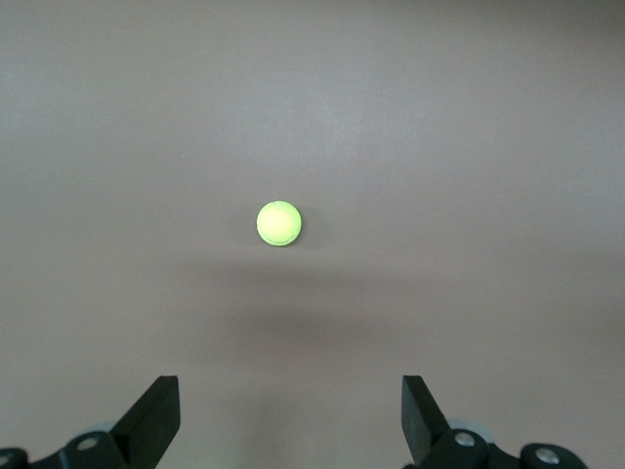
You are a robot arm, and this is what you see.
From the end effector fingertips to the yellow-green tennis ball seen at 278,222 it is 40 centimetres.
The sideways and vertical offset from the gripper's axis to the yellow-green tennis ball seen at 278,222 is 4 centimetres to the left and 5 centimetres up.
